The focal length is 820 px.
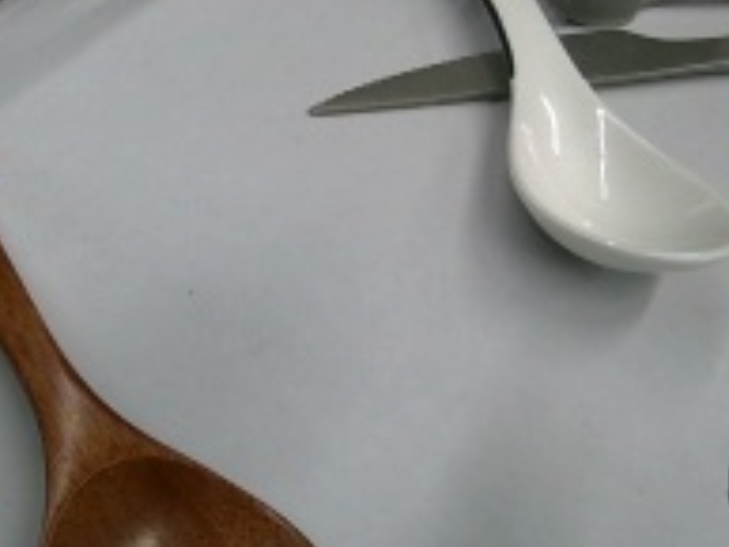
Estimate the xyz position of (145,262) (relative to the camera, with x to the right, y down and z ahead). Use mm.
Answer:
(-45, -2, 162)

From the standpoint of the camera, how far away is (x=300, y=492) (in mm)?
138

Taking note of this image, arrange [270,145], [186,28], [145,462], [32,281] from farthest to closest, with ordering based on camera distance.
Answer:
1. [186,28]
2. [270,145]
3. [32,281]
4. [145,462]

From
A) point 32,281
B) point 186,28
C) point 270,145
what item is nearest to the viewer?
point 32,281

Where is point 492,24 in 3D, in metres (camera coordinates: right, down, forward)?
(0.035, -0.070, 0.237)

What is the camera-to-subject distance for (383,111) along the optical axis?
0.205 m

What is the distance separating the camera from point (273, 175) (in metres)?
0.185

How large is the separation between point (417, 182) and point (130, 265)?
0.069 m

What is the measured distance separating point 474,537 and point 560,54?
0.124 metres

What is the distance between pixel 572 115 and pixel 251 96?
0.076 metres

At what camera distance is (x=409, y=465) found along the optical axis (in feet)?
0.479

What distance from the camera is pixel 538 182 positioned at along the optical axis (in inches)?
6.94

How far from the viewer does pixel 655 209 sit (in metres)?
0.180

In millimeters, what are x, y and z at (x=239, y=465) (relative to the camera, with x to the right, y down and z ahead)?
(-22, 33, 140)

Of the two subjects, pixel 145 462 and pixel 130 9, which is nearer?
pixel 145 462

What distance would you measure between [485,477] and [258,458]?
0.132ft

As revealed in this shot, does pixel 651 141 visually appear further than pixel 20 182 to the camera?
Yes

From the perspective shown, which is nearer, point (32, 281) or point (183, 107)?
point (32, 281)

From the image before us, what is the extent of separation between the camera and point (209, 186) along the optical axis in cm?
17.9

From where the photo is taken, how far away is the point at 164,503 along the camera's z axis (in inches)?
4.73

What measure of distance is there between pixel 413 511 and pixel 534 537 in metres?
0.021

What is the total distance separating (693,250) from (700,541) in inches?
2.06

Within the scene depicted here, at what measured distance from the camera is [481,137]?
20.5cm
